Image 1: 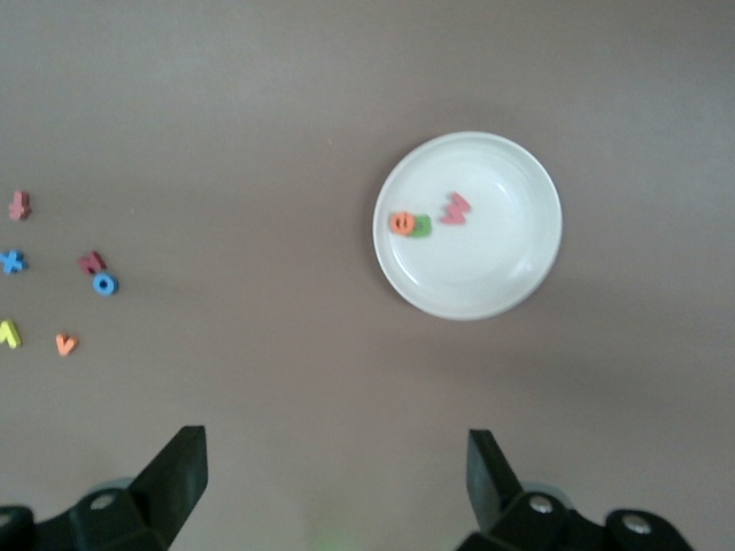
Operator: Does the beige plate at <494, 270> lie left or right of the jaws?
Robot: Right
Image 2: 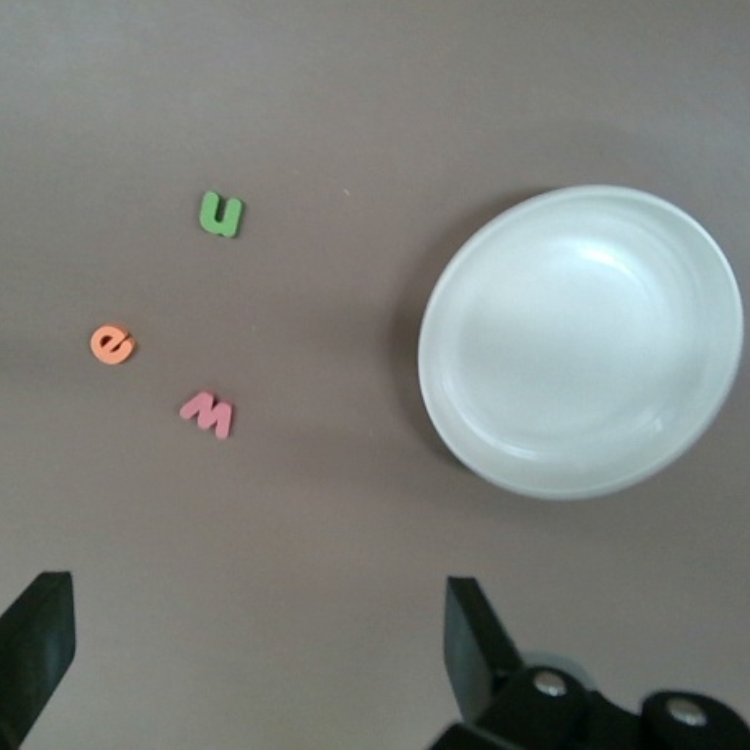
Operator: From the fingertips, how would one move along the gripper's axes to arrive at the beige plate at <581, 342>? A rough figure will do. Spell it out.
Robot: Right: one hundred ninety-one millimetres, then up: forty-three millimetres, then forward: two hundred forty-nine millimetres
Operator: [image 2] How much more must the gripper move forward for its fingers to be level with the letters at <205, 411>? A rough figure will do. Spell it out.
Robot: Two hundred sixty-five millimetres
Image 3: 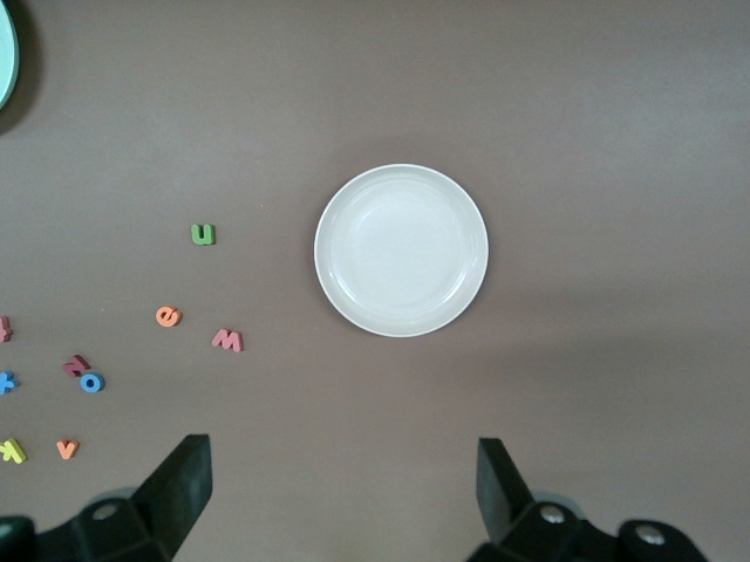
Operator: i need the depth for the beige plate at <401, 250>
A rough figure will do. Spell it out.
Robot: Five hundred thirty-six millimetres
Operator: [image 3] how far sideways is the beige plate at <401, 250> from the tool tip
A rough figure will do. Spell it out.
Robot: Right: forty-two millimetres
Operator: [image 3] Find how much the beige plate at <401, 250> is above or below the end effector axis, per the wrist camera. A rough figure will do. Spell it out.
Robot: Up: fifty-three millimetres
